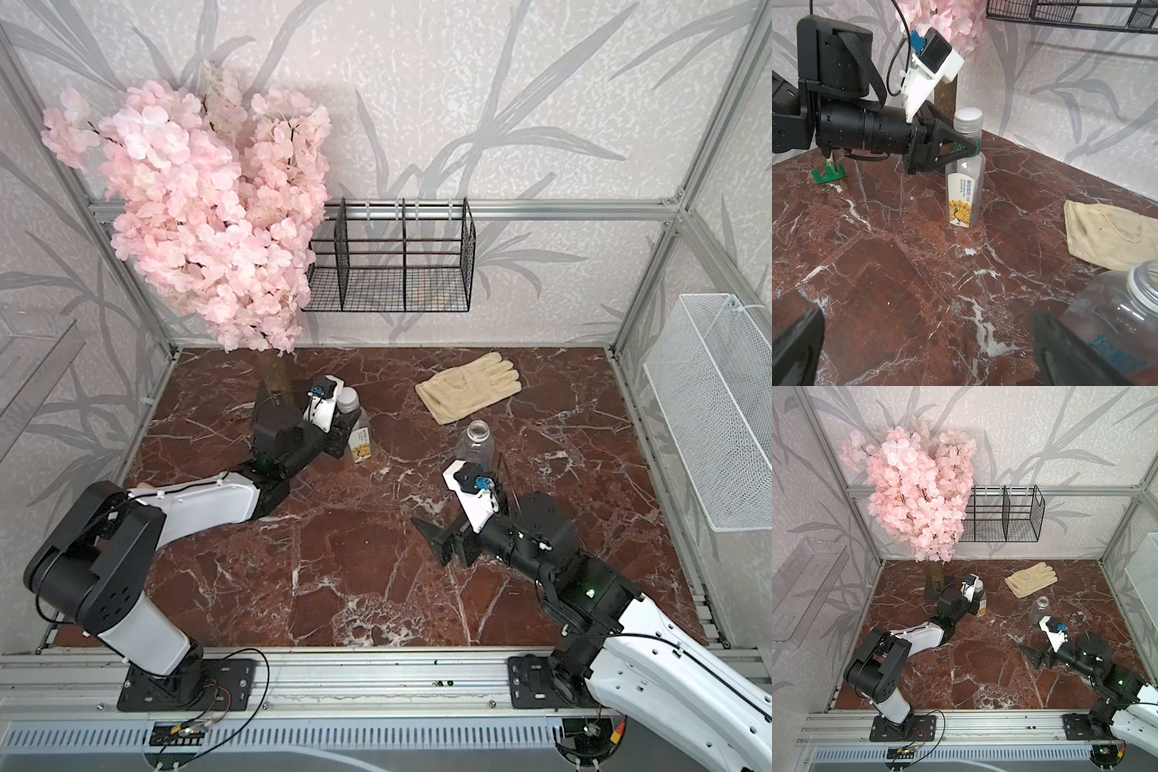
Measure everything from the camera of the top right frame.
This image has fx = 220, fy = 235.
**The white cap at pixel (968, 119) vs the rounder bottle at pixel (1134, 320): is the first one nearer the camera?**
No

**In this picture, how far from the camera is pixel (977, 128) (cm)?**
31.0 cm

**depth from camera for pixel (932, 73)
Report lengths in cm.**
24.6 cm

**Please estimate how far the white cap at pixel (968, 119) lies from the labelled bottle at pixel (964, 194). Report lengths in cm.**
11.5 cm

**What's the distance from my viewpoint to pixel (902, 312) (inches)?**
12.1 in

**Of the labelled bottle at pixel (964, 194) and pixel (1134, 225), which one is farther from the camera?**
Pixel (1134, 225)

